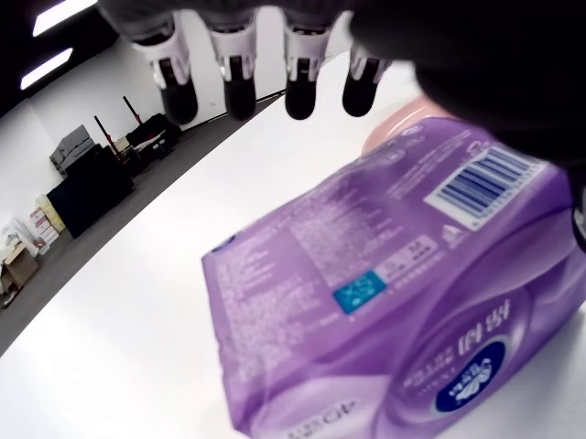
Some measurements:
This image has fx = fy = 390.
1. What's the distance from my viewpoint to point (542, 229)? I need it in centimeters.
8.2 centimeters.
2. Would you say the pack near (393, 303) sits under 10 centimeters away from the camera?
Yes.
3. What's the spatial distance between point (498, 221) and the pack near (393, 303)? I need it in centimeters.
3.4 centimeters.
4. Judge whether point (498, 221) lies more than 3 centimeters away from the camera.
Yes.
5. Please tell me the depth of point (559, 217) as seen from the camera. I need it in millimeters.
82 millimeters.
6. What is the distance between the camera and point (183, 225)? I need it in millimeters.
428 millimeters.
